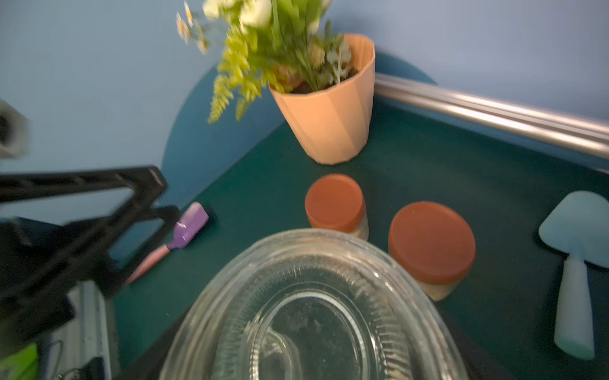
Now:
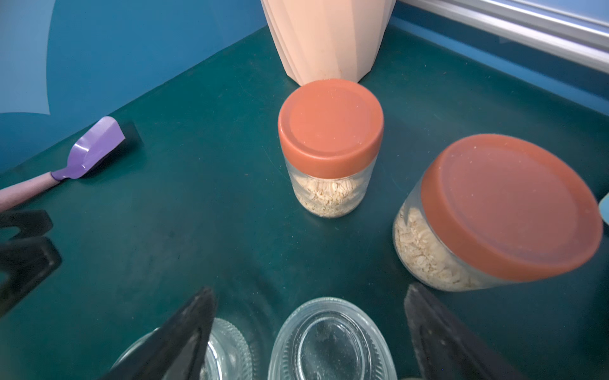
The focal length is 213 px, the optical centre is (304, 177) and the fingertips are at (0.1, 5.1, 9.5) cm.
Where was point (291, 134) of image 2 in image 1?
[312, 213]
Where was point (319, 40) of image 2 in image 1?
[324, 140]
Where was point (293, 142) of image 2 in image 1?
[313, 217]
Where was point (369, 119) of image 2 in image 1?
[354, 199]
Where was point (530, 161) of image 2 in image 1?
[441, 217]
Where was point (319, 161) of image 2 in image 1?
[330, 227]
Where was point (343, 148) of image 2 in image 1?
[342, 219]
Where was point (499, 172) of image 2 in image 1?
[424, 225]
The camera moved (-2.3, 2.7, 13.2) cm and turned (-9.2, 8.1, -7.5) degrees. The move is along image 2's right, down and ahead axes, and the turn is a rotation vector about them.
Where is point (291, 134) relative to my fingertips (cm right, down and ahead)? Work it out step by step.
Same point in image 1: (312, 213)
Lens distortion: small, but non-square pixels can throw off triangulation
Depth by eye ≈ 15.6 cm
Right of the camera ≈ -1.0 cm
Down from the camera ≈ -2.9 cm
Offset = (right, down, depth) - fingertips = (-1.0, -2.9, 15.6) - (0.1, 5.1, 9.5) = (-1.1, -8.0, 6.1) cm
Is that point where the fingertips would close? no
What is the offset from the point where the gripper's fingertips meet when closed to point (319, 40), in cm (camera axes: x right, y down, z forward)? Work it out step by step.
Same point in image 1: (324, 140)
Lens distortion: small, but non-square pixels can throw off triangulation
Depth by eye ≈ 26.2 cm
Right of the camera ≈ 1.7 cm
Down from the camera ≈ -15.7 cm
Offset = (right, down, depth) - fingertips = (1.7, -15.7, 26.2) - (0.1, 5.1, 9.5) = (1.6, -20.8, 16.7) cm
Is that point where the fingertips would close? no
